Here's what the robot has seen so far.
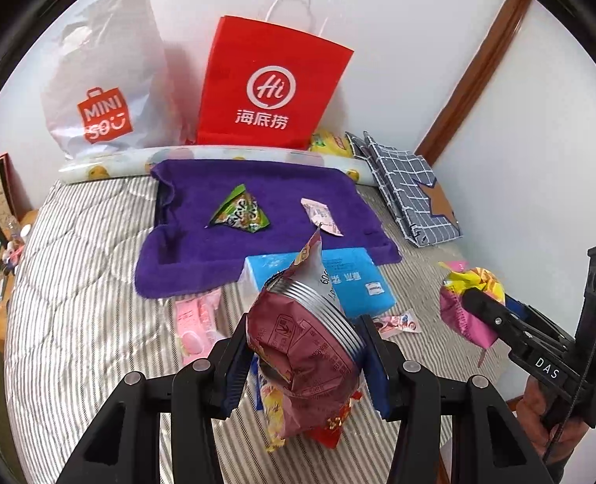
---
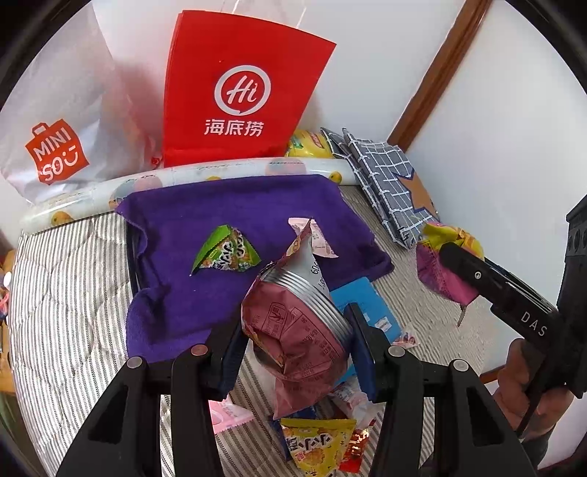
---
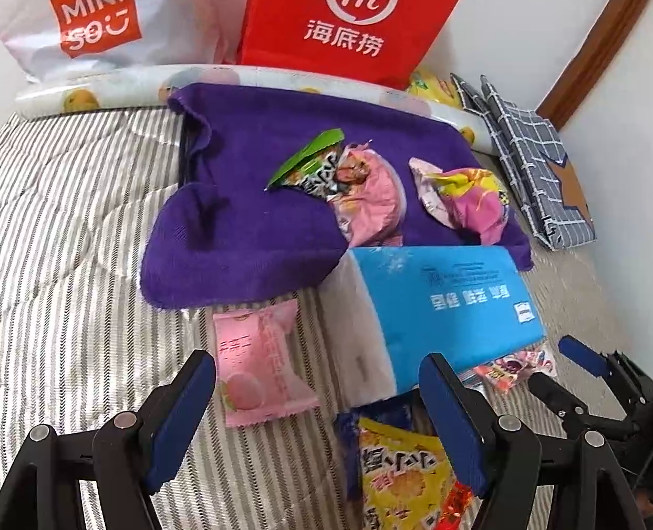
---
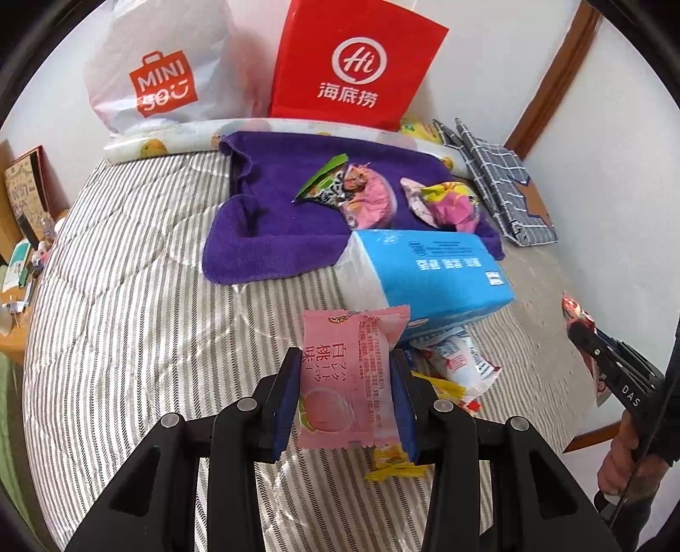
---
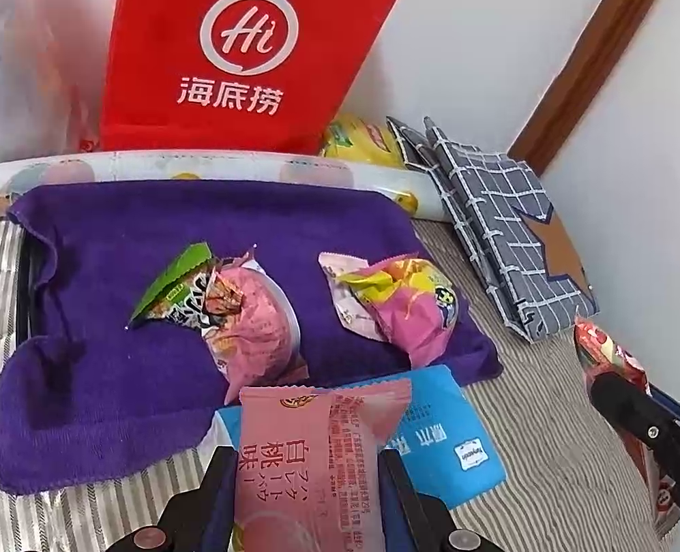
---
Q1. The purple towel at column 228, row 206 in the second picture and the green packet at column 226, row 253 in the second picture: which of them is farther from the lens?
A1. The purple towel.

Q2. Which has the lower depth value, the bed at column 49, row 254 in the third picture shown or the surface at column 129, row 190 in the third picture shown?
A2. The bed at column 49, row 254 in the third picture shown.

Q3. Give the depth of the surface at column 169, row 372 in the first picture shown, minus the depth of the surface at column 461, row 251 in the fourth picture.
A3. -45 mm.

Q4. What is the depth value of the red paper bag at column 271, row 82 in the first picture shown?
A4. 346 mm.

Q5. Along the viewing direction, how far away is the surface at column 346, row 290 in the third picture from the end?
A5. 190 mm.

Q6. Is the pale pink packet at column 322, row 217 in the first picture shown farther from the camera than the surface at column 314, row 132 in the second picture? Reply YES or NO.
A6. NO.

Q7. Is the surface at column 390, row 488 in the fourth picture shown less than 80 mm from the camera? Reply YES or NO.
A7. NO.

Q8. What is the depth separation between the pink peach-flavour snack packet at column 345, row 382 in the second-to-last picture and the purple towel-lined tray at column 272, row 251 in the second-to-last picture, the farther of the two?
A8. 98 mm.

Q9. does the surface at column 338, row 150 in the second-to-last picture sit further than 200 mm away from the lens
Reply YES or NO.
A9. YES.

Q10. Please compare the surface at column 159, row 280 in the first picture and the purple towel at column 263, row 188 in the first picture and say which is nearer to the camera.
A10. The surface at column 159, row 280 in the first picture.

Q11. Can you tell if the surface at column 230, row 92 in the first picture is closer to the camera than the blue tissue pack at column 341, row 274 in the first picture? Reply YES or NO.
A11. NO.

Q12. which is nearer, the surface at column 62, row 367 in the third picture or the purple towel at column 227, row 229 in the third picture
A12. The surface at column 62, row 367 in the third picture.

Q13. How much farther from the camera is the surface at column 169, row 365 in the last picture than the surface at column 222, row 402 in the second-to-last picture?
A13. 81 mm.

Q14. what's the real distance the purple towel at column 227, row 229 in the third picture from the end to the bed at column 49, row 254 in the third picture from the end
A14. 140 mm.

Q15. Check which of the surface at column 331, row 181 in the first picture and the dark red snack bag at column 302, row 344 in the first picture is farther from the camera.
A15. The surface at column 331, row 181 in the first picture.

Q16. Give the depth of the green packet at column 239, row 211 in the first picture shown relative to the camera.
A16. 296 mm.

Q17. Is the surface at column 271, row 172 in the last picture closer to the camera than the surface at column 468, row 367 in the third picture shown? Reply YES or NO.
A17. NO.

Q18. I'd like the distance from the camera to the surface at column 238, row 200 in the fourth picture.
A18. 210 mm.

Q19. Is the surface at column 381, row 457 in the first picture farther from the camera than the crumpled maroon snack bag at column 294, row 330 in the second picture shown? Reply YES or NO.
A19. YES.

